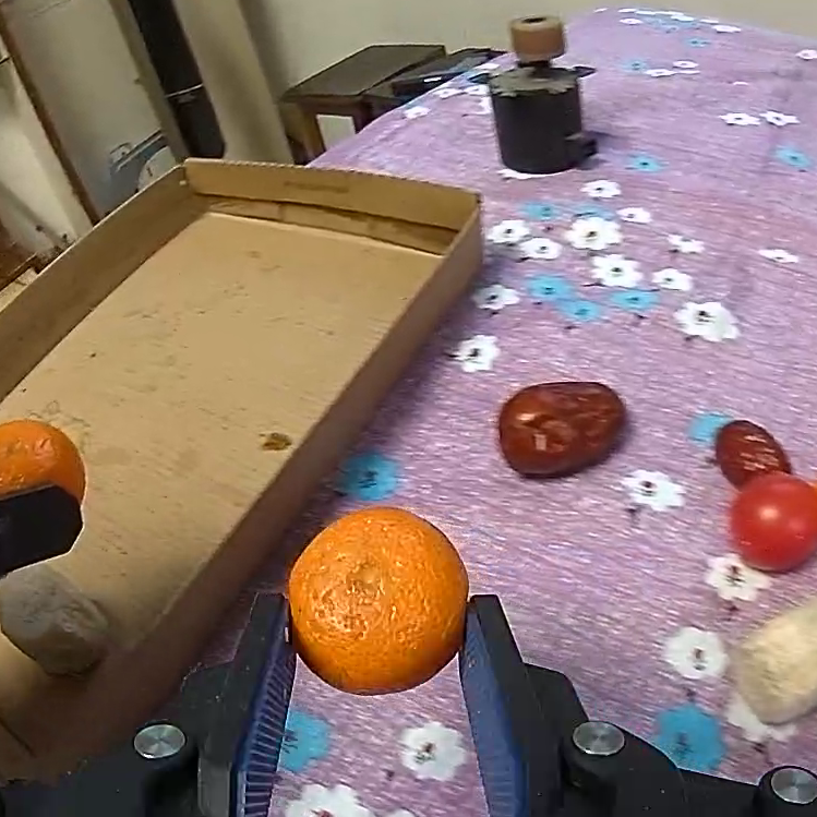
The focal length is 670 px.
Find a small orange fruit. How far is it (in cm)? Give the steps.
Position in the image: (382, 587)
Endpoints: (377, 507), (377, 693)
Apparent size = 693 - 507 = 186 px
Actual size ≈ 3.3 cm
Depth = focal length · actual size / apparent size = 670 · 3.3 / 186 = 11.9 cm
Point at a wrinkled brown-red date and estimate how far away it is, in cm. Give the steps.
Position in the image: (557, 430)
Endpoints: (561, 382), (561, 475)
Apparent size = 475 - 382 = 93 px
Actual size ≈ 3.1 cm
Depth = focal length · actual size / apparent size = 670 · 3.1 / 93 = 22.3 cm
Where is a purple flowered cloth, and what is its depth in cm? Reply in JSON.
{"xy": [776, 193], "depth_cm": 31.2}
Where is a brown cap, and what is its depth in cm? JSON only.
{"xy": [539, 36], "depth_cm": 32.7}
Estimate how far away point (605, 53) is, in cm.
49.9
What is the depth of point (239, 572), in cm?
21.4
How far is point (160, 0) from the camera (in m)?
1.445
